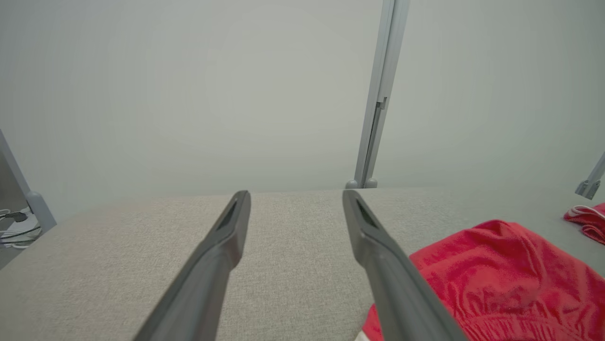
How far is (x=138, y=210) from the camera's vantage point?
37.8cm

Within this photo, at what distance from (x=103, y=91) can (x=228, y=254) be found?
69.5 cm

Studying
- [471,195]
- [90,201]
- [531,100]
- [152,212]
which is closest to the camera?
[152,212]

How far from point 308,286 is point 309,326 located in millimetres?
40

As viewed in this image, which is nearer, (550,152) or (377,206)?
(377,206)

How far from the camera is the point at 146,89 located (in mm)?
570

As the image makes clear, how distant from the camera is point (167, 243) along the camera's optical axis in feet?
0.975

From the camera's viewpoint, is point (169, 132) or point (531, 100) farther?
point (531, 100)

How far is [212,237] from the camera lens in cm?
7.7

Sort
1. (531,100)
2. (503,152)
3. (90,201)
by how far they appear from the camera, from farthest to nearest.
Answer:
1. (503,152)
2. (531,100)
3. (90,201)

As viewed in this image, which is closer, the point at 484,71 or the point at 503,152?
the point at 484,71

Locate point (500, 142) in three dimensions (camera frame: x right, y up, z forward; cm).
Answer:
(69.0, 8.1, 80.3)

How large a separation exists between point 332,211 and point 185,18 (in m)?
0.535

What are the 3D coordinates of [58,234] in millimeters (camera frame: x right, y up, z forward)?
(-354, -99, 323)

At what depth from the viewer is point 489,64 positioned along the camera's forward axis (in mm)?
678

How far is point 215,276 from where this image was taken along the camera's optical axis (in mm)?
68

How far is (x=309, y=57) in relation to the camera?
1.969 feet

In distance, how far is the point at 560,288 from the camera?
17.3 centimetres

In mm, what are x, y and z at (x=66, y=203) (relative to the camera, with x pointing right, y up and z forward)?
(-691, -110, 658)

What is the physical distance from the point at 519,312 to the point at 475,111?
0.753 meters

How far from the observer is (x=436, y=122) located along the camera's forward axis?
740mm

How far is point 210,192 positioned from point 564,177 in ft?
4.508

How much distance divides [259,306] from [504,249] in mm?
214
